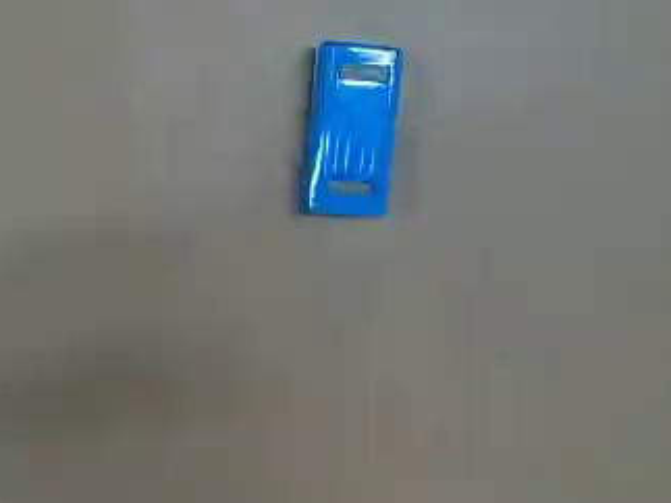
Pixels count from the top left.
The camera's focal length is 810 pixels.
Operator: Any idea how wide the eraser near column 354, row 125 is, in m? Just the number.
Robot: 0.058
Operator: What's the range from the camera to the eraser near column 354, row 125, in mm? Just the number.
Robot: 509
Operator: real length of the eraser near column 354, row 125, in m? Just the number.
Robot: 0.110
